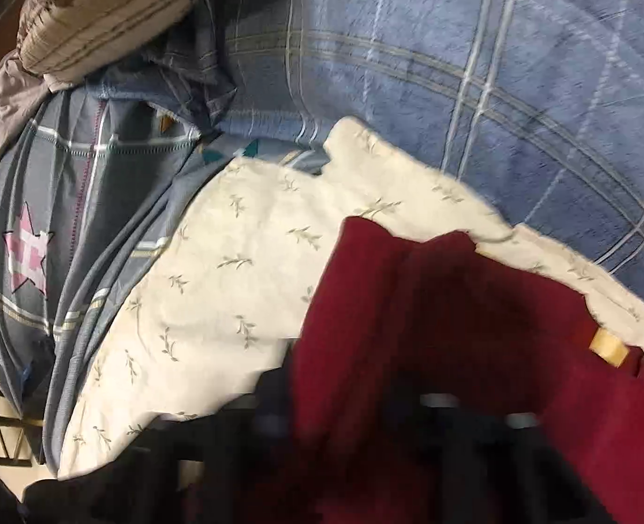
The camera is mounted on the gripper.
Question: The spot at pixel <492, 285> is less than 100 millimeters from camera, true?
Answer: no

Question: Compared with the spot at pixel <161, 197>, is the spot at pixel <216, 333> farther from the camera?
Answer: no

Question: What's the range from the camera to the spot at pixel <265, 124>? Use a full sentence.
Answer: The spot at pixel <265, 124> lies at roughly 267 millimeters from the camera.

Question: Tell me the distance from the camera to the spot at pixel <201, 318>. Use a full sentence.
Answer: Seen from the camera, the spot at pixel <201, 318> lies at a depth of 189 millimeters.

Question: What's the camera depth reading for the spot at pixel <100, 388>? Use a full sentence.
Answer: The spot at pixel <100, 388> appears at a camera distance of 175 millimeters.

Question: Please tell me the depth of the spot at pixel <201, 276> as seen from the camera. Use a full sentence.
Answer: The z-distance from the camera to the spot at pixel <201, 276> is 203 millimeters.

